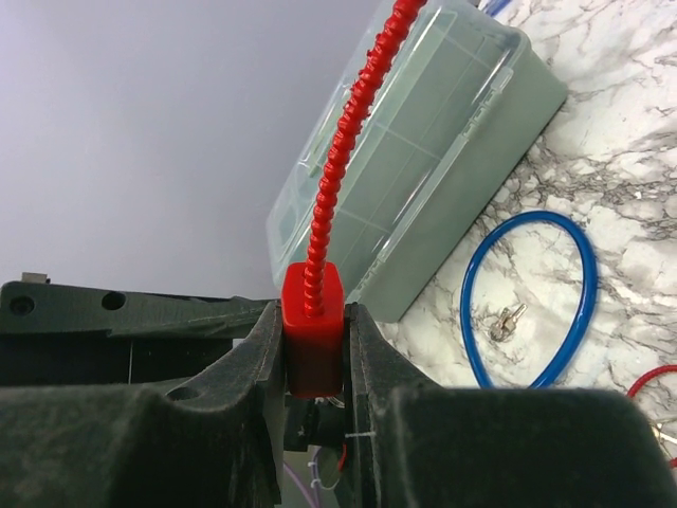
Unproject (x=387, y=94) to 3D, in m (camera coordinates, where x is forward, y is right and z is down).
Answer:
(0.453, 0.050, -0.178)

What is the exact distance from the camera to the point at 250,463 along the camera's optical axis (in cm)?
7.9

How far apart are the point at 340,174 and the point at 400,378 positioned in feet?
0.156

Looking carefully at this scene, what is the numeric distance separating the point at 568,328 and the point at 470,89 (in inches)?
10.86

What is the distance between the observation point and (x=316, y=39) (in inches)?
29.15

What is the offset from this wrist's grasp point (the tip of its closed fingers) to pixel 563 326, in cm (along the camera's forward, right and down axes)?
(26.9, 23.1, 5.1)

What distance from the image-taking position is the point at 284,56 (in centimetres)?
73.1

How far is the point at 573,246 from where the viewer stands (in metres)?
0.436

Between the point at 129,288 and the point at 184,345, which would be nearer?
the point at 184,345

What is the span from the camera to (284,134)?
30.61 inches

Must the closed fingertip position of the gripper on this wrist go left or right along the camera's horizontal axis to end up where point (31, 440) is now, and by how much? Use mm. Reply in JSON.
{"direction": "left", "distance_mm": 19}

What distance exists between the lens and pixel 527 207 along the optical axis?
1.661ft

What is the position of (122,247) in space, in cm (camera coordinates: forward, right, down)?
(74.9, -39.9, -1.8)

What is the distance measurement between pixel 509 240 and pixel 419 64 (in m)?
0.237

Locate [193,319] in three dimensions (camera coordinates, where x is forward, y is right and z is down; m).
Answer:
(0.159, -0.057, 0.024)

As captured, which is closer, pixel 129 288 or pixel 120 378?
pixel 120 378

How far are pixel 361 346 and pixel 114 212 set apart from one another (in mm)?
751

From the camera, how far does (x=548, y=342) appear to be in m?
0.426

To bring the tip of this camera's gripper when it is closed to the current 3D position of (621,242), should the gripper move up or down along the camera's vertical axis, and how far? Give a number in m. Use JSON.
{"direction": "up", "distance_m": 0.033}

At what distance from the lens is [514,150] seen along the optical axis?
51.9 centimetres

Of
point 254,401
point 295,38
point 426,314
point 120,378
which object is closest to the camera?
point 254,401

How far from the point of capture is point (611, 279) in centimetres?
39.1

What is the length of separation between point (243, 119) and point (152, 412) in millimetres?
768

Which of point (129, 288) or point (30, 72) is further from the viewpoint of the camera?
point (129, 288)

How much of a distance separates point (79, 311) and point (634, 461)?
18.4 centimetres

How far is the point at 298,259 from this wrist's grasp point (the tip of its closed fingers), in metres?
0.392

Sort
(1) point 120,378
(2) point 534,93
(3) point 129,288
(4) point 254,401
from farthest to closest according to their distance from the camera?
(3) point 129,288 > (2) point 534,93 > (1) point 120,378 > (4) point 254,401
